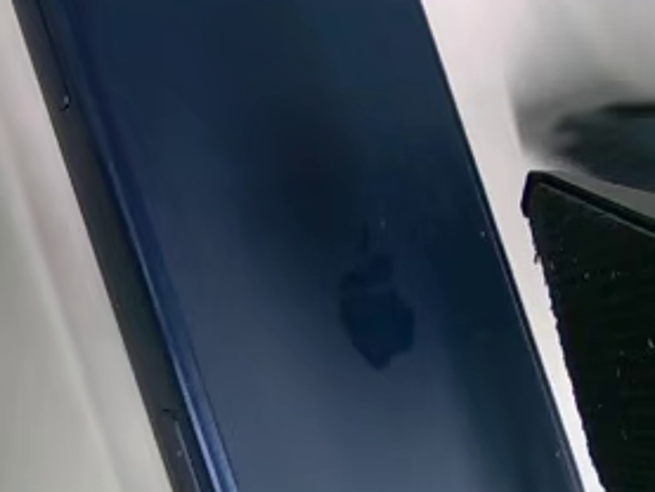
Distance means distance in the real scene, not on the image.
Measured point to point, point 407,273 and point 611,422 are 5.4 centimetres apart.
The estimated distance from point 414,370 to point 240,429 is 3.6 centimetres.
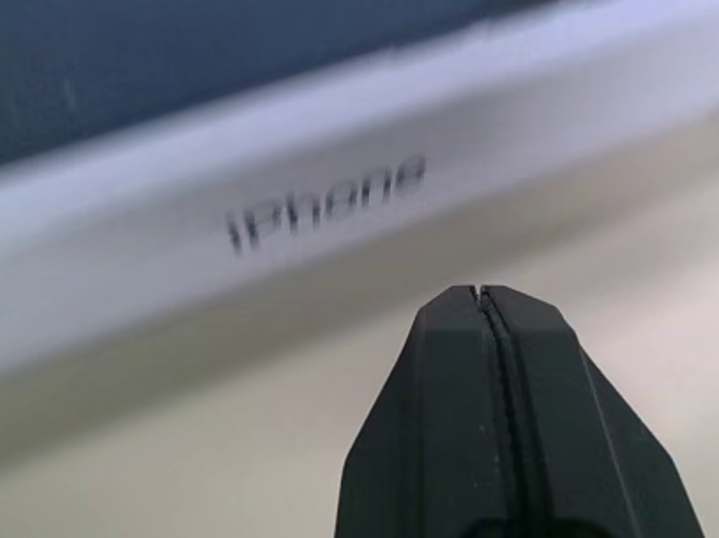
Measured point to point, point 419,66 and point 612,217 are 6.1 centimetres apart.
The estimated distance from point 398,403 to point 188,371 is 6.7 centimetres.
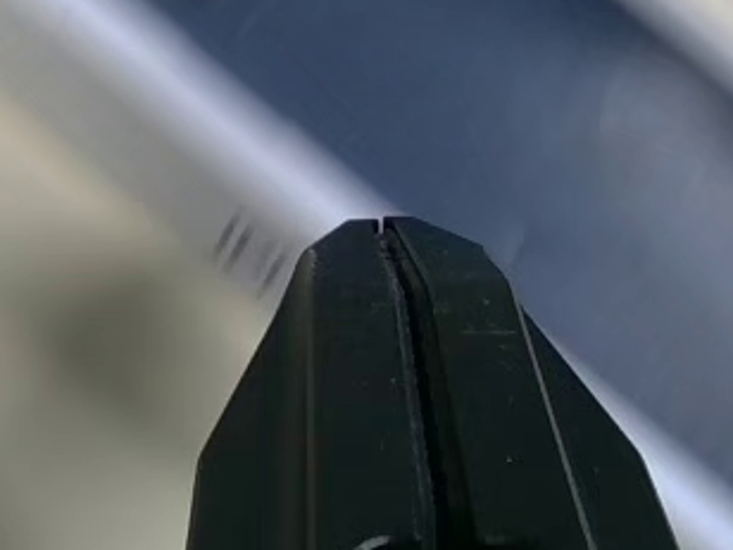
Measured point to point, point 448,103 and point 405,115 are 0.9 centimetres apart.
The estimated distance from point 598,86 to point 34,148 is 8.9 centimetres.
